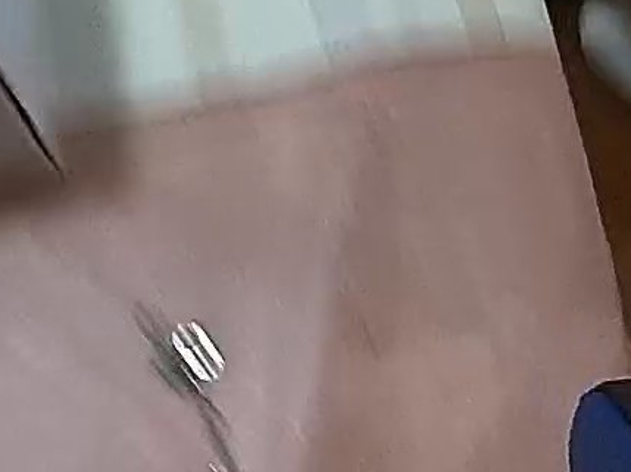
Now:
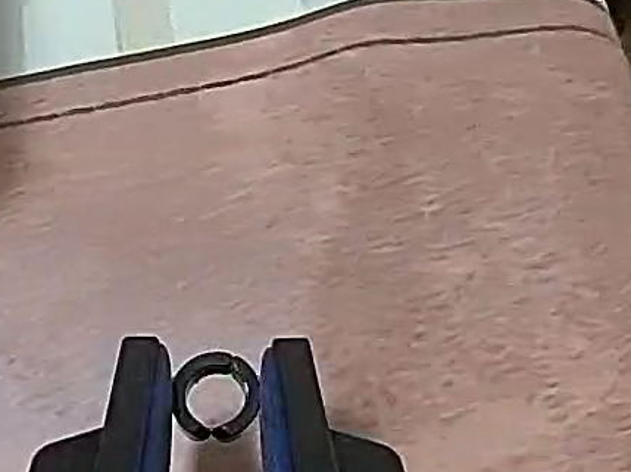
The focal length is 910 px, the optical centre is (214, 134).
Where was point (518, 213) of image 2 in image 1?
[474, 213]
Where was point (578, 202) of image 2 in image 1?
[517, 205]
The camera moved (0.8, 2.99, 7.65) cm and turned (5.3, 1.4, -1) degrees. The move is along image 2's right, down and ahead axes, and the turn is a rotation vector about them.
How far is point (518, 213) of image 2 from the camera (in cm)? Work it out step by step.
Match in image 1: (474, 213)
Lens distortion: too large to triangulate
Depth by eye ≈ 15.9 cm
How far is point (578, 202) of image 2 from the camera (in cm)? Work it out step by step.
Match in image 1: (517, 205)
Lens distortion: too large to triangulate
Depth by eye ≈ 16.0 cm
